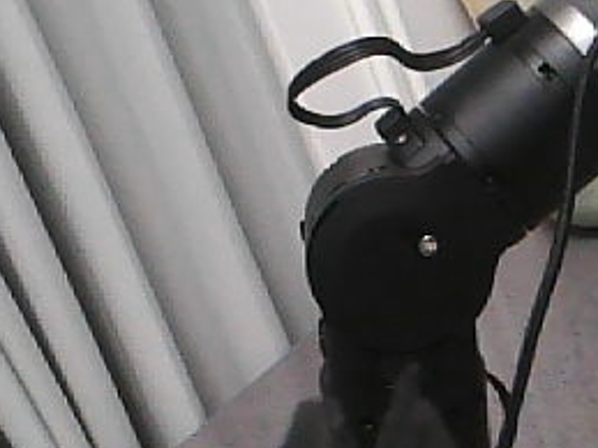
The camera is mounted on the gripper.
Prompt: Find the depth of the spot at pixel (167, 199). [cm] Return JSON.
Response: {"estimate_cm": 89.5}

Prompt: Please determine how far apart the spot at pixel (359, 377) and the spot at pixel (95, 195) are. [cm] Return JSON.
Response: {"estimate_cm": 49.7}

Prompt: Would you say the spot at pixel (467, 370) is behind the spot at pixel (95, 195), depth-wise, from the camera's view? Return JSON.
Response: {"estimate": false}

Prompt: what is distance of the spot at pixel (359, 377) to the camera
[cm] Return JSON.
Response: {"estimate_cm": 36.5}

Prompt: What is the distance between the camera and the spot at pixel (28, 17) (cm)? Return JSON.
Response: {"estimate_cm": 80.8}

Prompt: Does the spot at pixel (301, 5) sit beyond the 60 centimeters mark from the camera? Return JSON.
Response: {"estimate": true}

